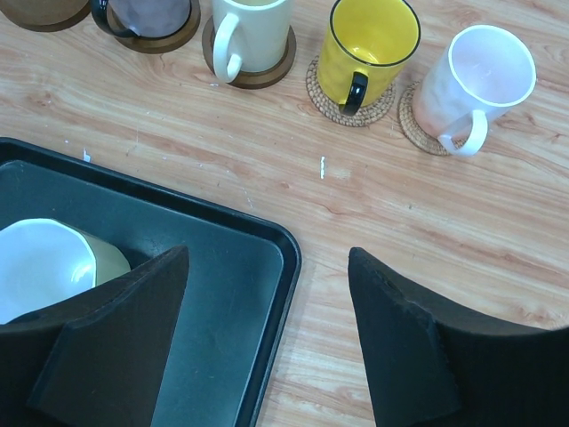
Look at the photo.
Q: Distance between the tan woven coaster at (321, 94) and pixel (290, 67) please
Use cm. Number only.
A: 5.0
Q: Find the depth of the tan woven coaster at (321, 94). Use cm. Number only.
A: 40.0
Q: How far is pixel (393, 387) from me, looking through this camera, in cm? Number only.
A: 9.4
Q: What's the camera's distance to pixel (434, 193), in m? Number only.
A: 0.393
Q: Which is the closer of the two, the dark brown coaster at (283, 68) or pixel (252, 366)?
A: pixel (252, 366)
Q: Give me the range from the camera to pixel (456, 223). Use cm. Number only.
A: 38.7
